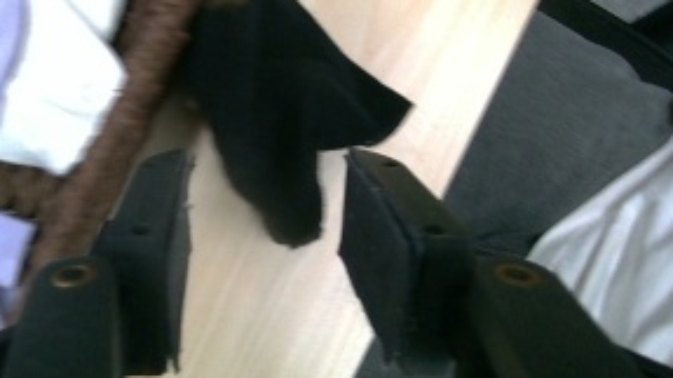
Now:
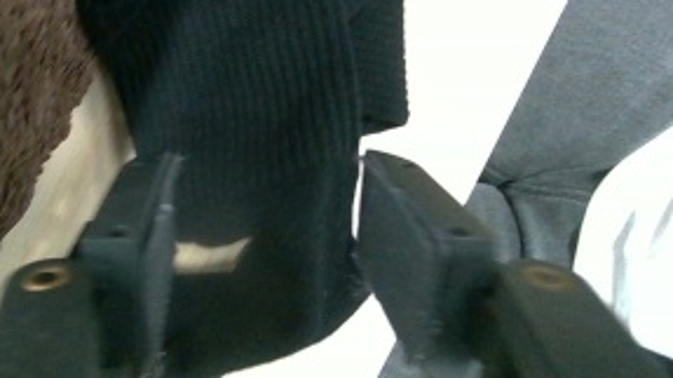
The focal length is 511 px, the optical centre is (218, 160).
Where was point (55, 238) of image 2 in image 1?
hidden
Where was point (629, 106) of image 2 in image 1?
[553, 183]
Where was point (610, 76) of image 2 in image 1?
[536, 158]
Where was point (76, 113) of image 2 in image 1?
hidden
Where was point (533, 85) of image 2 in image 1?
[474, 164]
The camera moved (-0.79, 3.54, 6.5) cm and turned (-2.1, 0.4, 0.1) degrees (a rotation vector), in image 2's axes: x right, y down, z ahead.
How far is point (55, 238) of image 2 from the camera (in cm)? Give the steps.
Match in image 1: hidden, so can't triangulate
Depth ≈ 18.1 cm
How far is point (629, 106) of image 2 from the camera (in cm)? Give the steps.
Match in image 1: (553, 183)
Lens distortion: small
Without the rotation = (553, 183) rotated by (2.1, -0.4, -0.1) degrees = (548, 164)
Parallax in x = 548 - 629 = -81 px
Pixels from centre = 548 - 218 = 330 px
Depth = (focal length · move right - pixels from centre · move ahead) / parallax = (511 · (-0.79) - 330 · 6.5) / (-81) = (-403.69 - 2145) / (-81) = -2548.69 / (-81) = 31.5 cm
